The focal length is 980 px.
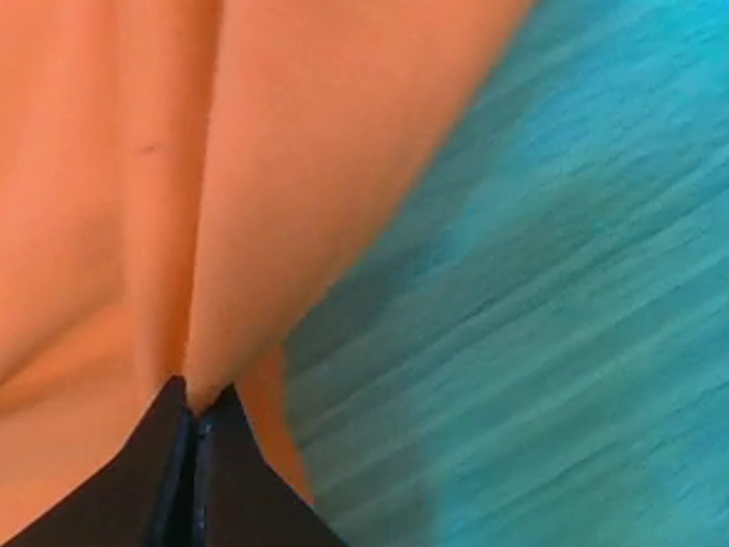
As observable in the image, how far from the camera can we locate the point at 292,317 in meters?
0.166

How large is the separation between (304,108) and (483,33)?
0.033 metres

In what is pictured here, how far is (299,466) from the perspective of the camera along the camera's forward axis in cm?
20.0

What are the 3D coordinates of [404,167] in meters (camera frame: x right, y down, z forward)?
(0.006, -0.018, 0.171)

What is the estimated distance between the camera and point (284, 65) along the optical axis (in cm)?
16.0

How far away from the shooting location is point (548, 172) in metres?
0.182

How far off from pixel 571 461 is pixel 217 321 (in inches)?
3.03

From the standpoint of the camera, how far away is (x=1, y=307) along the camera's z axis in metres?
0.200

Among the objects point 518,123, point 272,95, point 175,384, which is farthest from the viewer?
point 518,123

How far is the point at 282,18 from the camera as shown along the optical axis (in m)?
0.159

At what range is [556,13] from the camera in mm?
177

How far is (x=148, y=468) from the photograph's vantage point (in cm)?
10.3

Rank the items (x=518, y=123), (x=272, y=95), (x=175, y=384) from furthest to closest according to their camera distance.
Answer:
(x=518, y=123) → (x=272, y=95) → (x=175, y=384)

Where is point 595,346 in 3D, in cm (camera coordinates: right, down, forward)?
(4.2, 1.4, 18.6)

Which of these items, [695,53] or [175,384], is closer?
[175,384]

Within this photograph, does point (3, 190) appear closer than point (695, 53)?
No

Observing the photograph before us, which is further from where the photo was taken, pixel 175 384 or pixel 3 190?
pixel 3 190

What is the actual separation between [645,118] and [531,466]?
0.223 feet

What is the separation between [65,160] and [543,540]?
12.1cm

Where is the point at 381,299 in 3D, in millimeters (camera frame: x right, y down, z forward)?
(3, 5, 192)

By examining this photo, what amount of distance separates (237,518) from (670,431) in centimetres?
11.7

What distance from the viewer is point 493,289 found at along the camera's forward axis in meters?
0.188
